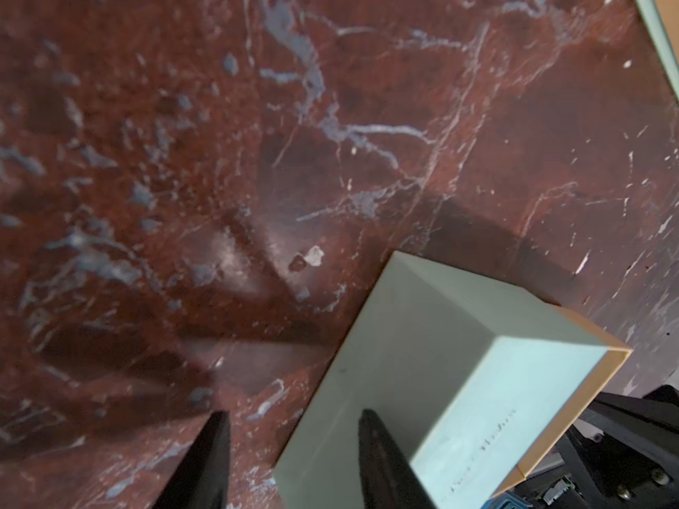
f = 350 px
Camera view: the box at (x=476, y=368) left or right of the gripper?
right
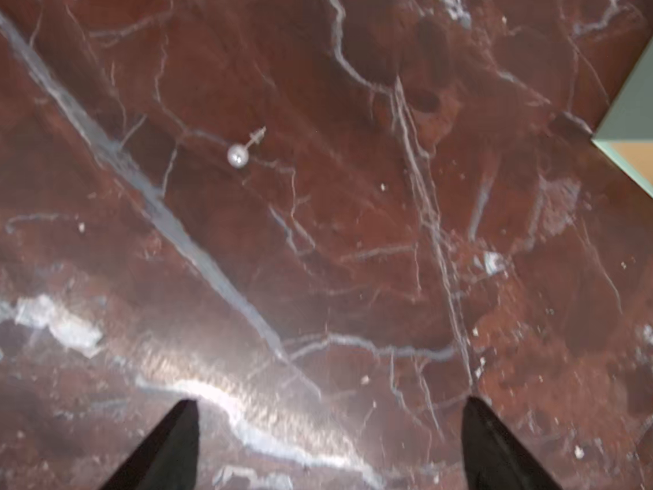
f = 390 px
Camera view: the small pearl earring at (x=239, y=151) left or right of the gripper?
left
